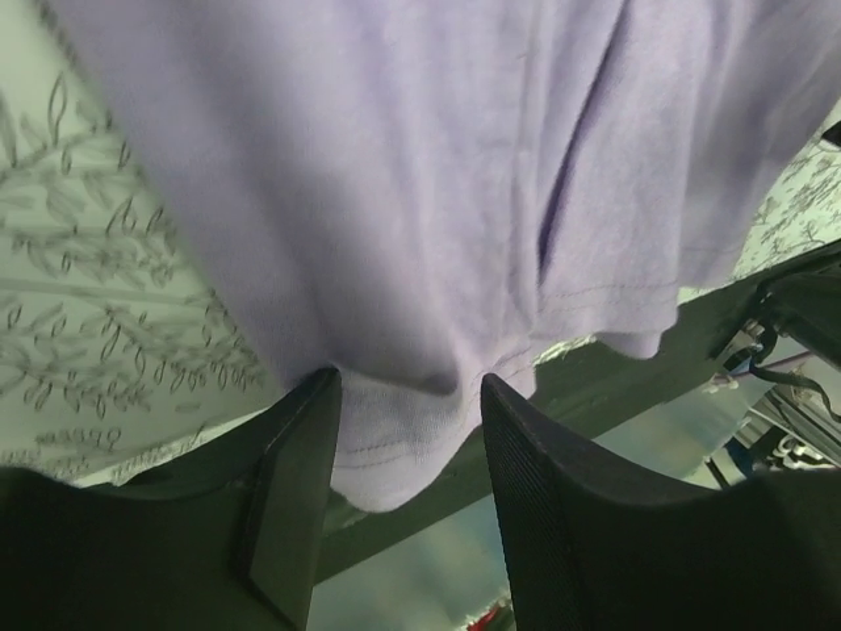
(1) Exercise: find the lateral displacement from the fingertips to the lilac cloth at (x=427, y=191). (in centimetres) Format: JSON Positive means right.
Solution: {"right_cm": 0.5}
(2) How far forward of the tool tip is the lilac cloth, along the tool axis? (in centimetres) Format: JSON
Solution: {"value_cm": 1.6}
